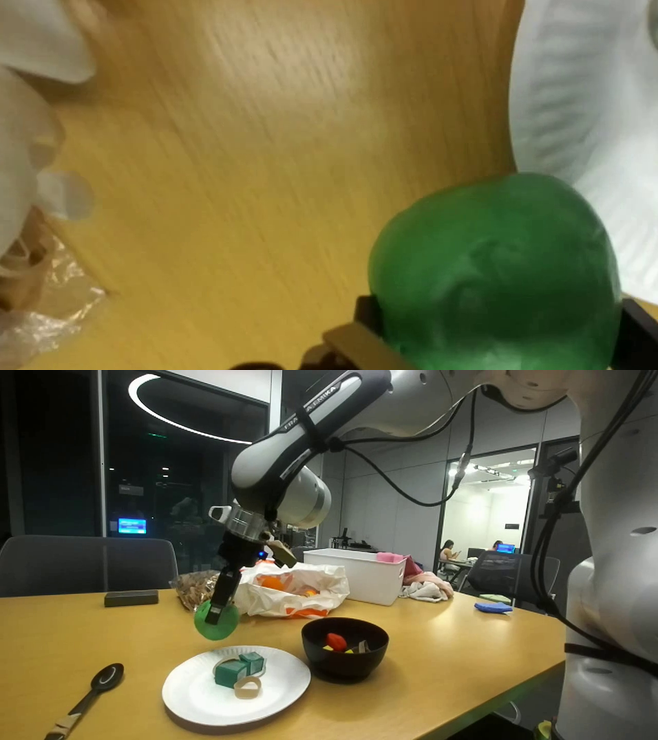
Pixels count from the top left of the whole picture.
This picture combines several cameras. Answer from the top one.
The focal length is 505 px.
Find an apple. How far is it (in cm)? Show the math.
Position in the image: (496, 296)
Endpoints: (383, 331), (616, 269)
Apparent size = √((616 − 383)² + (331 − 269)²) = 241 px
True size ≈ 6.9 cm
Depth = focal length × true size ÷ apparent size = 505 × 6.9 ÷ 241 = 14.5 cm
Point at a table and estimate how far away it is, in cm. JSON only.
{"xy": [269, 275], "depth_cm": 26.5}
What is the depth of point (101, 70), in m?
0.204
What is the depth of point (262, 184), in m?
0.232
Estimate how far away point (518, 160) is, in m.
0.204
